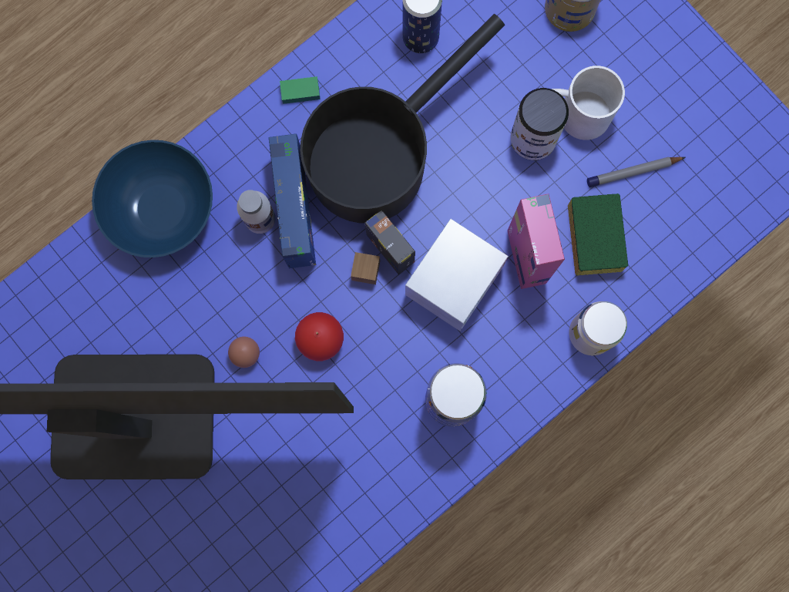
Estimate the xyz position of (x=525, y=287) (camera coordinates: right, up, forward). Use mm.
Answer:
(181, 12, 1499)

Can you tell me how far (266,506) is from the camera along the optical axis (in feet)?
4.814

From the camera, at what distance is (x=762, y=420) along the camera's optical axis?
2400mm

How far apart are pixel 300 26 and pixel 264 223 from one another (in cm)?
119.9

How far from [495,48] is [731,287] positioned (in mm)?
1127

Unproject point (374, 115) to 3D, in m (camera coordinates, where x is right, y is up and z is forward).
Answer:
(-0.029, 0.259, 1.549)

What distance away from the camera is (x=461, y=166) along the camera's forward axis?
1540mm

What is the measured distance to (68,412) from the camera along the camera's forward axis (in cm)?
121.0

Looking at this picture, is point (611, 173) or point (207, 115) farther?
point (207, 115)

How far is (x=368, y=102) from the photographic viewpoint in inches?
59.41

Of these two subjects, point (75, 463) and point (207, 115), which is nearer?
point (75, 463)

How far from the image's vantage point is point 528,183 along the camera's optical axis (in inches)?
60.45

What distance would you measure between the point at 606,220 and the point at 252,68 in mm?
1298

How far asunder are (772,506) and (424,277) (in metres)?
1.317

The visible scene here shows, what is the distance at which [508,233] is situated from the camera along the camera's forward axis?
1.521 meters

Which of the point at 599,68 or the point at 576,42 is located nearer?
the point at 599,68

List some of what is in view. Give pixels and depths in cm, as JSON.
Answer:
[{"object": "box", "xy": [455, 274], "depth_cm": 143.2}, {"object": "marker", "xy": [632, 171], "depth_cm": 152.3}]

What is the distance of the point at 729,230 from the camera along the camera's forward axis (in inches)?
59.93
